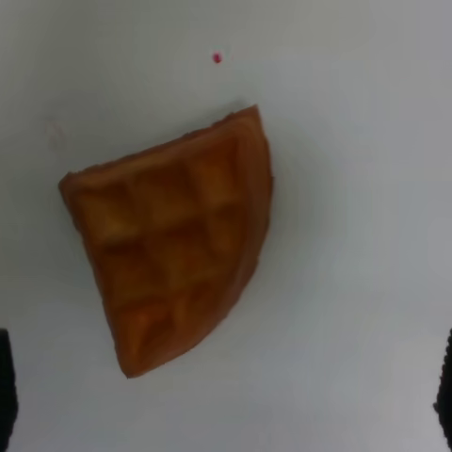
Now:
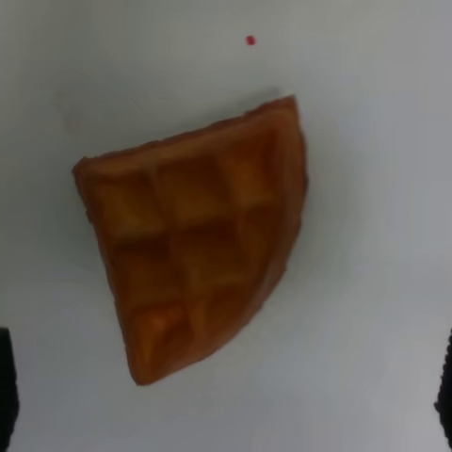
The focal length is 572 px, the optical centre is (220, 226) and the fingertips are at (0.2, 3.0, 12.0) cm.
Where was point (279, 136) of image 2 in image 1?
[241, 142]
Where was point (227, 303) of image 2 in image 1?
[204, 297]
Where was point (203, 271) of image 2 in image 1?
[182, 268]
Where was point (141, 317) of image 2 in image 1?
[128, 315]
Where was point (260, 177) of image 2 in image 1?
[227, 179]
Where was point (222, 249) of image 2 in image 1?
[197, 246]
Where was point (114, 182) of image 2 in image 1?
[96, 192]
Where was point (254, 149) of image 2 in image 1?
[222, 155]
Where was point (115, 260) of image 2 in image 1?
[100, 262]
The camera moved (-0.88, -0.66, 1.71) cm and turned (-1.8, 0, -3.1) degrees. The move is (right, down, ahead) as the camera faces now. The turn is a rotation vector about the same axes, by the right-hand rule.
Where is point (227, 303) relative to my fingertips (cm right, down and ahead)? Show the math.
Match in image 1: (204, 297)
Lens distortion: small
Without the rotation = (204, 297) rotated by (1.8, 0, 3.1) degrees = (201, 278)
Shift in x = 201 - 227 = -26 px
Pixels from centre = 201 - 220 = -19 px
Depth = (focal length * move right - pixels from centre * move ahead) / shift = (572 * (-0.88) - (-19) * 1.71) / (-26) = (-503.36 - (-32.49)) / (-26) = -470.87 / (-26) = 18.1 cm
Right of the camera = (x - centre x) * depth / focal length = (227 - 220) * 18.1 / 572 = 0.2 cm
Down from the camera = (y - centre y) * depth / focal length = (303 - 226) * 18.1 / 572 = 2.4 cm
From the fingertips = (right, down, depth) - fingertips = (0.2, 2.4, 18.1) - (0.2, 3.0, 12.0) = (0.0, -0.6, 6.1) cm
Between the fingers? no
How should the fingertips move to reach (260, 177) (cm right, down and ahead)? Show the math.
Match in image 1: (227, 179)
Lens distortion: small
Without the rotation = (227, 179) rotated by (1.8, 0, 3.1) degrees = (230, 161)
Shift in x = 230 - 260 = -30 px
Pixels from centre = 230 - 220 = 10 px
Depth = (focal length * move right - pixels from centre * move ahead) / shift = (572 * (-0.88) - 10 * 1.71) / (-30) = (-503.36 - 17.1) / (-30) = -520.46 / (-30) = 17.3 cm
Right of the camera = (x - centre x) * depth / focal length = (260 - 220) * 17.3 / 572 = 1.2 cm
Down from the camera = (y - centre y) * depth / focal length = (177 - 226) * 17.3 / 572 = -1.5 cm
From the fingertips = (right, down, depth) - fingertips = (1.2, -1.5, 17.3) - (0.2, 3.0, 12.0) = (1.0, -4.5, 5.3) cm
Between the fingers? no
